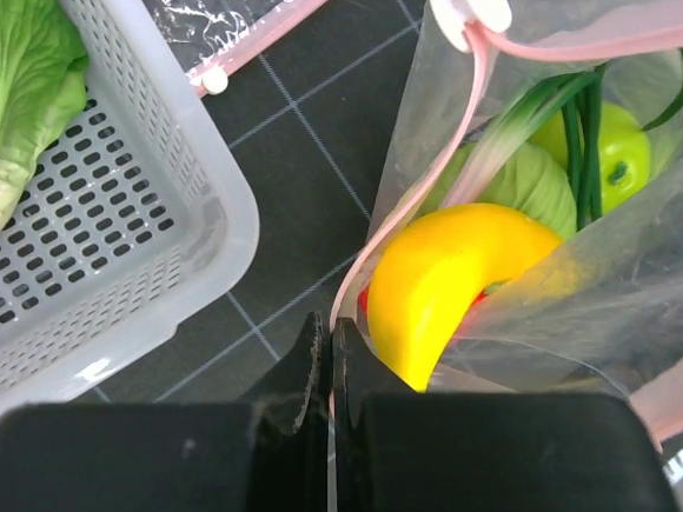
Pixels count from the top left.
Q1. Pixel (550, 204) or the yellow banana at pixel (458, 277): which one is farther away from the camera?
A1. Pixel (550, 204).

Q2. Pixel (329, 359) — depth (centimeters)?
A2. 10 cm.

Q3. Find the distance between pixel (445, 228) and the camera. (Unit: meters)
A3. Roughly 0.17 m.

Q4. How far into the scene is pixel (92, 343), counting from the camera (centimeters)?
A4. About 20 cm.

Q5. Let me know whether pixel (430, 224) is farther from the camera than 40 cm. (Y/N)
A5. N

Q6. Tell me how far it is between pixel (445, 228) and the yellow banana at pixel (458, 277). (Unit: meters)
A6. ~0.02 m

